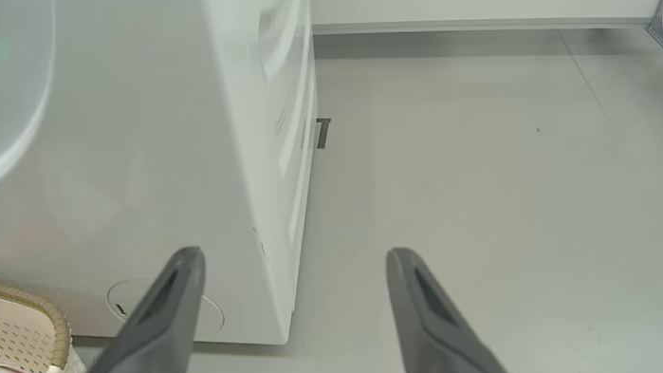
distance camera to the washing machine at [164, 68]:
23.1 cm
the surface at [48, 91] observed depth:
24.0 cm
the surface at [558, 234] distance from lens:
56.5 cm
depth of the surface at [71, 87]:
23.7 cm
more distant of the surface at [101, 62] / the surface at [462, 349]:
the surface at [101, 62]
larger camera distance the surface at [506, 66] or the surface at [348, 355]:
the surface at [506, 66]
